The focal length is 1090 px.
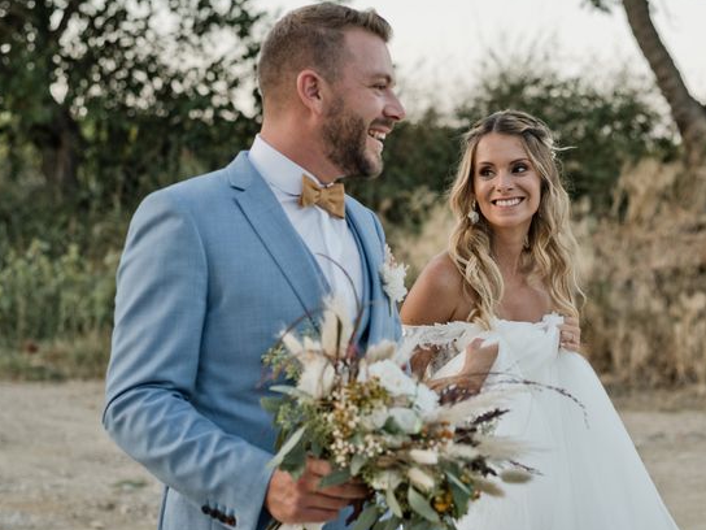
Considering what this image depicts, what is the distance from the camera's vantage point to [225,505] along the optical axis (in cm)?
207

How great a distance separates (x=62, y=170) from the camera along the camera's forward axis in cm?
1378

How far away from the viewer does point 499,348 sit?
406 cm

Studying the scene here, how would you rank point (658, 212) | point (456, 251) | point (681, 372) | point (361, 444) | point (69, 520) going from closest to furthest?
point (361, 444)
point (456, 251)
point (69, 520)
point (681, 372)
point (658, 212)

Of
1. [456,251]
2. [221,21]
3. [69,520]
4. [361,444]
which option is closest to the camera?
[361,444]

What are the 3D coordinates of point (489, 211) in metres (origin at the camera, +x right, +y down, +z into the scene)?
(0.56, -0.22, 4.46)

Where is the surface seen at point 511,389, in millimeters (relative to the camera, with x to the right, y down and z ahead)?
(308, 240, 2110)

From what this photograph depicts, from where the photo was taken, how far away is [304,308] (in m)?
2.24

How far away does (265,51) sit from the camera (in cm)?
254

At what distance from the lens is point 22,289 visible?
10282 millimetres

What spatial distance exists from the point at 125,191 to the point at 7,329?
376cm

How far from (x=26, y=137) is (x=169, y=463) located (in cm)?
1235

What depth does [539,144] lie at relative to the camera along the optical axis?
4509 mm

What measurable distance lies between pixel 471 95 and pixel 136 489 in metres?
8.69

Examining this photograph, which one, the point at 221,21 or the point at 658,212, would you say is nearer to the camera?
the point at 658,212

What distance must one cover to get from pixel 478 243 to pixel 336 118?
2.13 metres

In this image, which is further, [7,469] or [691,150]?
[691,150]

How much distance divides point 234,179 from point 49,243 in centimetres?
1050

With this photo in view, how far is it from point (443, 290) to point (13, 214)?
32.1 feet

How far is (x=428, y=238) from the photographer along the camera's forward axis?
34.5 feet

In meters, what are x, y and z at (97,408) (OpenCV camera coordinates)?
(-1.93, 1.08, 8.27)

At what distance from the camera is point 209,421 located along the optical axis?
2.09m

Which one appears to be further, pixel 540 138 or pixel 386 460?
pixel 540 138
